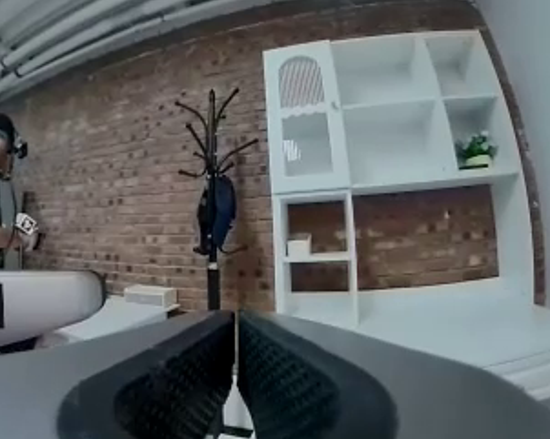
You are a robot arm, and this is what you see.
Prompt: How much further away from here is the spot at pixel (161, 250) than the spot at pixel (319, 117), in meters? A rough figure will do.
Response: 0.5

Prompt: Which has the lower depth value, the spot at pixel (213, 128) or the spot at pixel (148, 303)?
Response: spot at pixel (213, 128)

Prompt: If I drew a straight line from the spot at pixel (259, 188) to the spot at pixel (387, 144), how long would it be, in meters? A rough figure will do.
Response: 0.7

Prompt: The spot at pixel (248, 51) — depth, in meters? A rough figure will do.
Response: 1.5

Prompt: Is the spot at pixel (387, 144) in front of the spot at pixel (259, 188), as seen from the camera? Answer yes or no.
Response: yes

